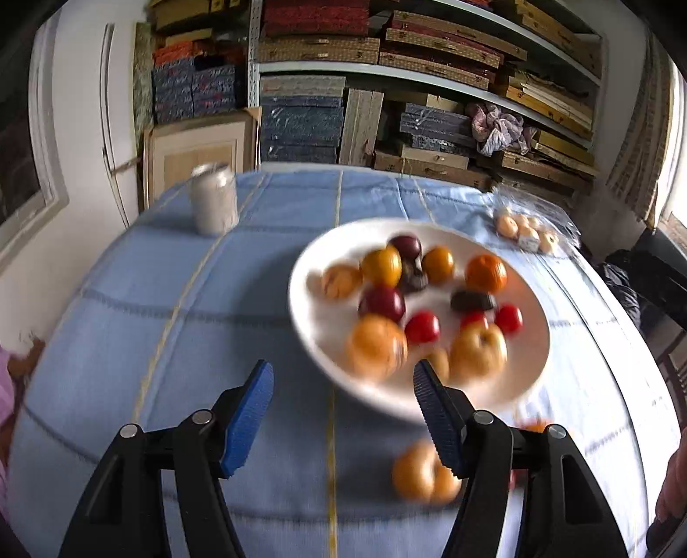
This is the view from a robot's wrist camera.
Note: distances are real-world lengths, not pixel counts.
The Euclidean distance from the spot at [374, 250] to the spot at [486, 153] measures 118 centimetres.
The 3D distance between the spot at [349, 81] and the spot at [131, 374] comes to 137 centimetres.
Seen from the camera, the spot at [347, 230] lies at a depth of 30 centimetres.
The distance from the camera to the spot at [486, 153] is 104 centimetres.
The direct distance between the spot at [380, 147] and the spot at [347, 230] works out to 115 centimetres.
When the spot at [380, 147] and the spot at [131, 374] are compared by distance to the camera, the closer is the spot at [131, 374].
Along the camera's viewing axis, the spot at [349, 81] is 104 centimetres out.
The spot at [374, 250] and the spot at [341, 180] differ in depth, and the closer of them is the spot at [374, 250].
